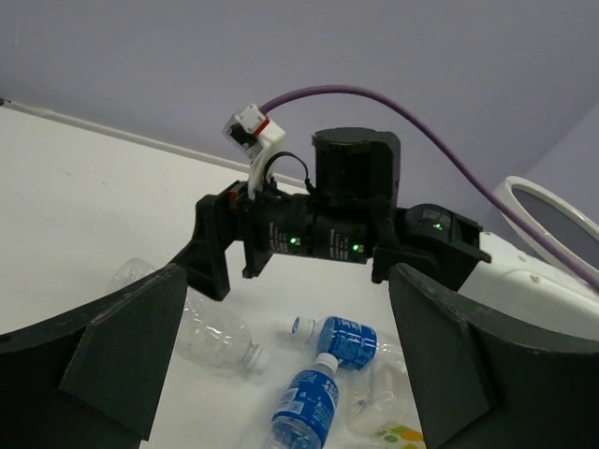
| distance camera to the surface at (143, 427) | 110 mm |
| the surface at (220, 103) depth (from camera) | 697 mm |
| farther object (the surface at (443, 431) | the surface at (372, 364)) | the surface at (372, 364) |
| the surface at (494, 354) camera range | 71 mm |
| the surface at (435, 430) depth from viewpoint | 103 mm |
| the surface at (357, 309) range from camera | 630 mm |
